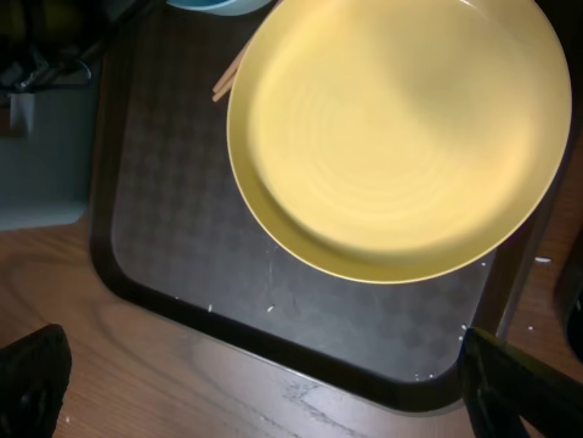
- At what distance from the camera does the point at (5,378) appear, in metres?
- approximately 0.069 metres
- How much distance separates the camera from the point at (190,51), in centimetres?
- approximately 27.5 centimetres
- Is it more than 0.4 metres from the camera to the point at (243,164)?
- nope
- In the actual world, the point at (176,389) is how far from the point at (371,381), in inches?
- approximately 6.3 inches
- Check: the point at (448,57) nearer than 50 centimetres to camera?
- yep
